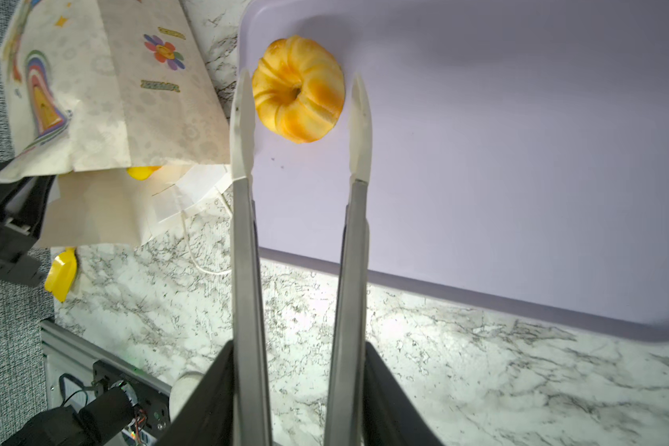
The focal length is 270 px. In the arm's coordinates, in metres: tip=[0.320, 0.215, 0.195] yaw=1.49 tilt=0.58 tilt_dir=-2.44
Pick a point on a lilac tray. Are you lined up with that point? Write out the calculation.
Lilac tray: at (527, 78)
Spot straight below the gripper: (298, 358)
Gap right in the picture ≈ 0.111 m
Gap up in the picture ≈ 0.133 m
Picture right, in the arm's axes = (cos(yaw), sin(yaw)) = (cos(1.49), sin(1.49)) = (0.081, 0.997)
Picture up, in the arm's axes = (-sin(yaw), cos(yaw)) = (-0.997, 0.081)
Move = gap right × picture right + gap up × picture up = 0.111 × (0.081, 0.997) + 0.133 × (-0.997, 0.081) = (-0.124, 0.121) m
Target = tip + move = (0.320, 0.215) + (-0.124, 0.121) = (0.196, 0.336) m
Distance to move = √((-0.124)² + 0.121²) = 0.173 m
Lined up (within 0.02 m)? 0.173 ≥ 0.02, so no
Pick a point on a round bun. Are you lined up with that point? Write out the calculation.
Round bun: at (298, 78)
Spot straight below the gripper: (298, 358)
Gap right in the picture ≈ -0.067 m
Gap up in the picture ≈ 0.149 m
Picture right, in the arm's axes = (cos(yaw), sin(yaw)) = (cos(1.49), sin(1.49)) = (0.081, 0.997)
Picture up, in the arm's axes = (-sin(yaw), cos(yaw)) = (-0.997, 0.081)
Move = gap right × picture right + gap up × picture up = -0.067 × (0.081, 0.997) + 0.149 × (-0.997, 0.081) = (-0.154, -0.055) m
Target = tip + move = (0.320, 0.215) + (-0.154, -0.055) = (0.166, 0.160) m
Distance to move = √((-0.154)² + (-0.055)²) = 0.164 m
Lined up (within 0.02 m)? 0.164 ≥ 0.02, so no
